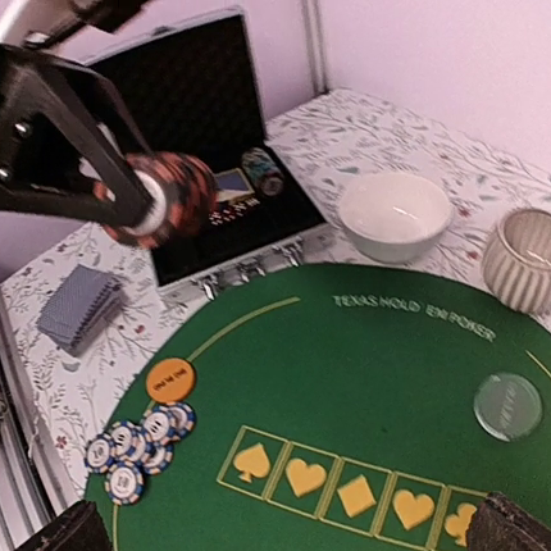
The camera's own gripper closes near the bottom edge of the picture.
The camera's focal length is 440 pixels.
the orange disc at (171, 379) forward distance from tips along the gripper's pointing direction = 27.5 cm
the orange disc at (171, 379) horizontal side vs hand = left
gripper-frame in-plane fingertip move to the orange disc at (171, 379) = left: 10.7 cm, then down: 15.2 cm
